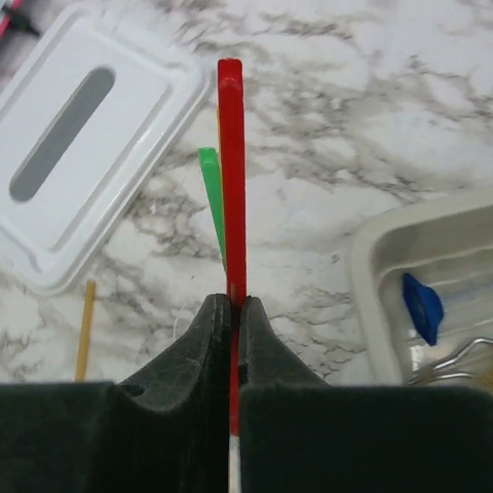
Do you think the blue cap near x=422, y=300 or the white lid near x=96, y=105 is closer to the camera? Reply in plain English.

Of the blue cap near x=422, y=300 and the white lid near x=96, y=105, the camera is closer to the blue cap.

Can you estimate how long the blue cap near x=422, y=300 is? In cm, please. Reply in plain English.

In real life, the blue cap near x=422, y=300 is about 5.0 centimetres long.

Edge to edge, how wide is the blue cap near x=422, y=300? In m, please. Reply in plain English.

A gripper closing on the blue cap near x=422, y=300 needs an opening of about 0.026 metres.

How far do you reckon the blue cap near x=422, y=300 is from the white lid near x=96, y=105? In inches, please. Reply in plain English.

The direct distance between the blue cap near x=422, y=300 and the white lid near x=96, y=105 works out to 14.7 inches.

